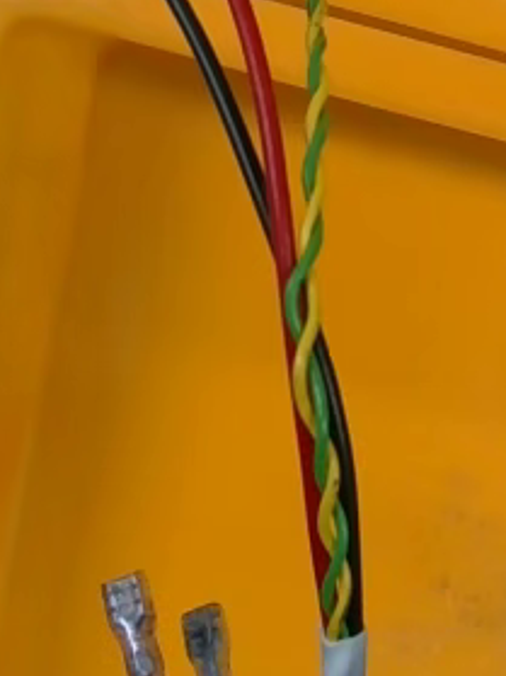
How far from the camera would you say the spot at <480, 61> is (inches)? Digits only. 7.3
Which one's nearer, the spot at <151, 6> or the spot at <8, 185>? spot at <151, 6>
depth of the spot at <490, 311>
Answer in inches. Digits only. 10.4
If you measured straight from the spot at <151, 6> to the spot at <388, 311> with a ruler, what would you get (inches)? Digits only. 4.5
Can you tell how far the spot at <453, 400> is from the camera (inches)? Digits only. 10.7
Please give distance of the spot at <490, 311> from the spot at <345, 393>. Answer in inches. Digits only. 1.9
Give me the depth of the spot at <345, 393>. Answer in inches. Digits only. 10.9
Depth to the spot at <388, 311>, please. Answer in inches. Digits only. 10.5
